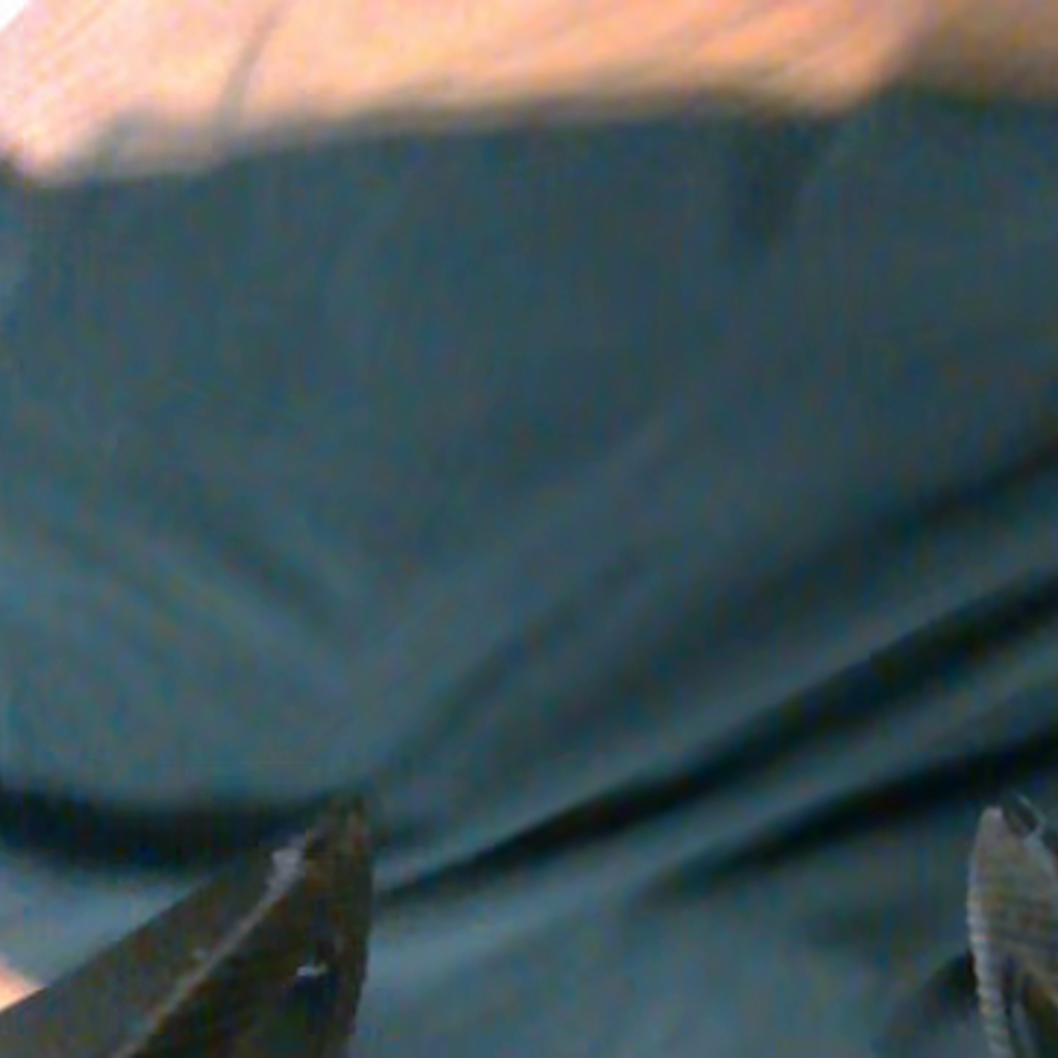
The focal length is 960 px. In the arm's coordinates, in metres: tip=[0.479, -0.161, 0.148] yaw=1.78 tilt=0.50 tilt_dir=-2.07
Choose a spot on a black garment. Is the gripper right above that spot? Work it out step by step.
Black garment: pixel (686, 489)
Where the gripper would land: (915, 601)
Offset right in the image ≈ -0.062 m
Offset up in the image ≈ 0.025 m
Image right, in the arm's axes = (cos(yaw), sin(yaw)) = (cos(1.78), sin(1.78)) = (-0.208, 0.978)
Image up, in the arm's axes = (-sin(yaw), cos(yaw)) = (-0.978, -0.208)
Move = offset right × image right + offset up × image up = -0.062 × (-0.208, 0.978) + 0.025 × (-0.978, -0.208) = (-0.012, -0.066) m
Target = tip + move = (0.479, -0.161) + (-0.012, -0.066) = (0.467, -0.227) m
Length of the move = √((-0.012)² + (-0.066)²) = 0.067 m
Lined up (within 0.02 m)? 0.067 ≥ 0.02, so no
